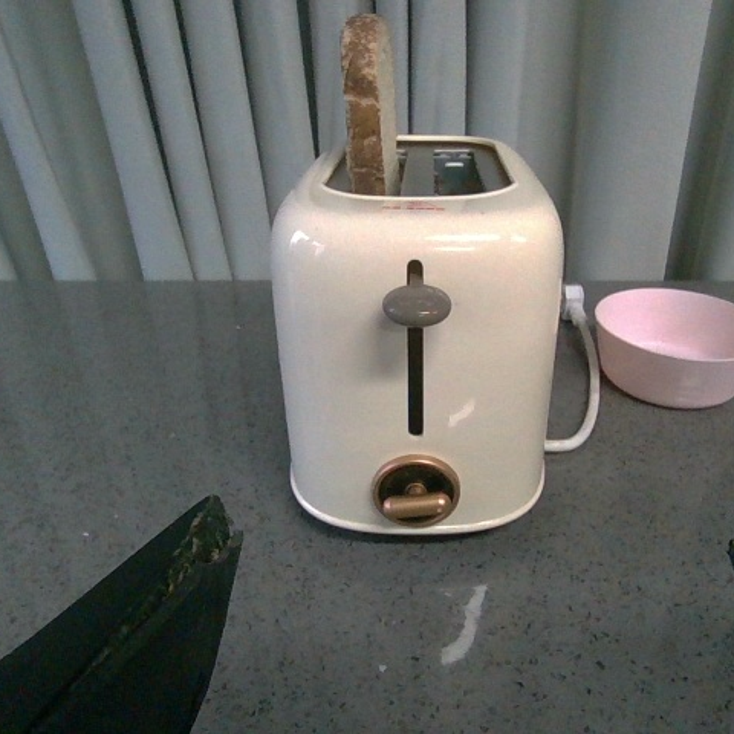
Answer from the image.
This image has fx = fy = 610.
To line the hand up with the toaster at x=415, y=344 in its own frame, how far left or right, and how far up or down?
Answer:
Left: 1.0 centimeters; down: 3.8 centimeters.
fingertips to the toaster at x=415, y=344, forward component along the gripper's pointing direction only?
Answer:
About 13.2 centimeters.
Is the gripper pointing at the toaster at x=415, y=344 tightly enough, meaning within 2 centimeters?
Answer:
No.
